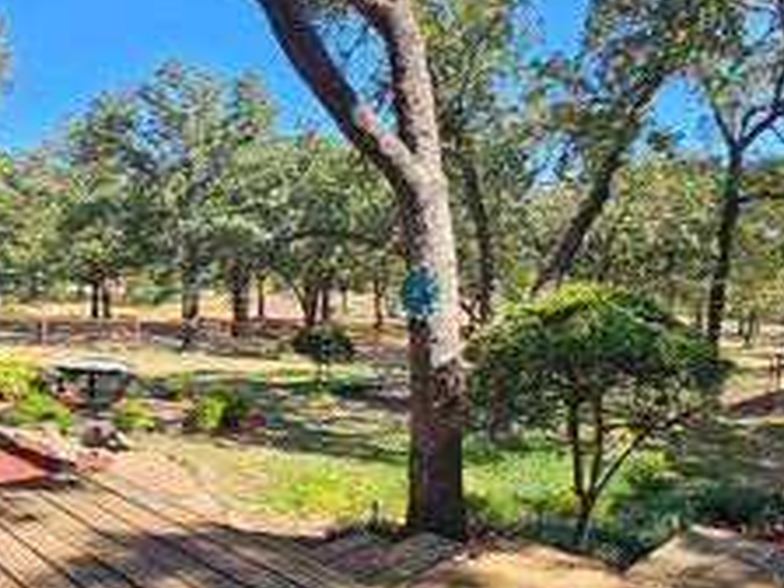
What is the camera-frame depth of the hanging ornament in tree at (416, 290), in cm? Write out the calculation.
Edges: (419, 266), (419, 319)
True size across the line of sight: about 31.9 cm
Size in pixels = 319 - 266 = 53 px
Focal length: about 770 px
Depth = focal length * true size / size in pixels = 770 * 31.9 / 53 = 463.5 cm
